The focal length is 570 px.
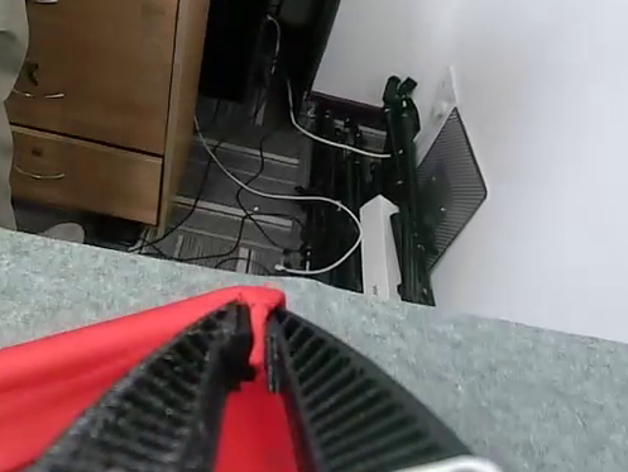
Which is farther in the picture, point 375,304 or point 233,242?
point 233,242

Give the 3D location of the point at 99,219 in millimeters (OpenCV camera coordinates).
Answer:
(-433, -33, 1147)

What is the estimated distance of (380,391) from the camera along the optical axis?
0.323 feet

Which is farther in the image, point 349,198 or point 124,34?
point 349,198

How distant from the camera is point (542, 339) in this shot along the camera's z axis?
0.376 m

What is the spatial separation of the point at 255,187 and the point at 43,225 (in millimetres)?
452

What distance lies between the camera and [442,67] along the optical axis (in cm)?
136.1

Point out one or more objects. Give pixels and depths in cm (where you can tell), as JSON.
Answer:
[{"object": "wooden cabinet", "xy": [90, 60], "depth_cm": 89.1}, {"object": "red shirt", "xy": [53, 377]}]

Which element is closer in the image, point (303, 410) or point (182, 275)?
point (303, 410)

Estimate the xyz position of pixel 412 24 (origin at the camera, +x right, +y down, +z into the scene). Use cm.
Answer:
(23.4, -50.2, 136.0)

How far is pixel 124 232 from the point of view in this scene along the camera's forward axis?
1140 millimetres

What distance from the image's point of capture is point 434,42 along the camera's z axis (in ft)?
4.593

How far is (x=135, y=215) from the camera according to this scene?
115.5 centimetres

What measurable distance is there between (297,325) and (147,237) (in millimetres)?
1077

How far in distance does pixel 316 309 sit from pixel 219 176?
0.988 m

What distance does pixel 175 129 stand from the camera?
1001mm

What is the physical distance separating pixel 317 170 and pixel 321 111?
23.3cm

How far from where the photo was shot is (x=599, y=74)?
811mm
